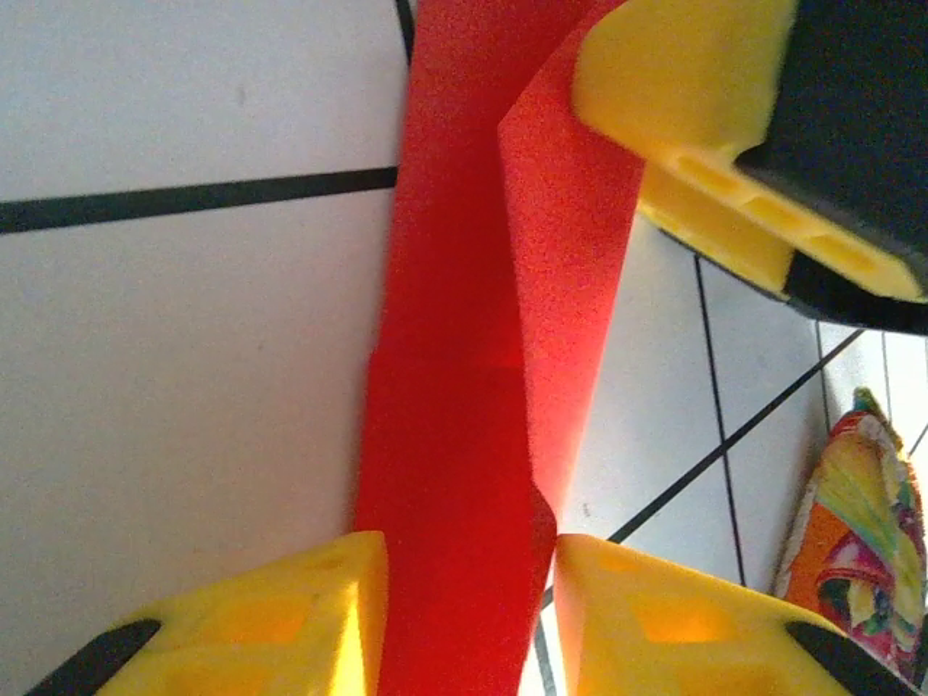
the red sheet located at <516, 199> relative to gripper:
right: 0.9 cm, up: 4.9 cm, forward: 4.3 cm
